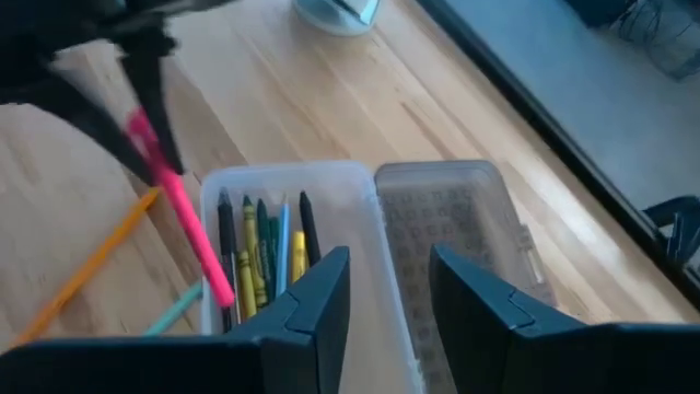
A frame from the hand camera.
Where do I need to move, side to side and up and down, to be pointing at the light blue pencil at (176, 311)? left 13.5 cm; down 10.6 cm
In the wrist cam, what up/down offset separates the end effector's pointing axis from the pink pen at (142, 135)? up 1.8 cm
how far do I still have to push forward to be even with the pink pen roughly 10.9 cm
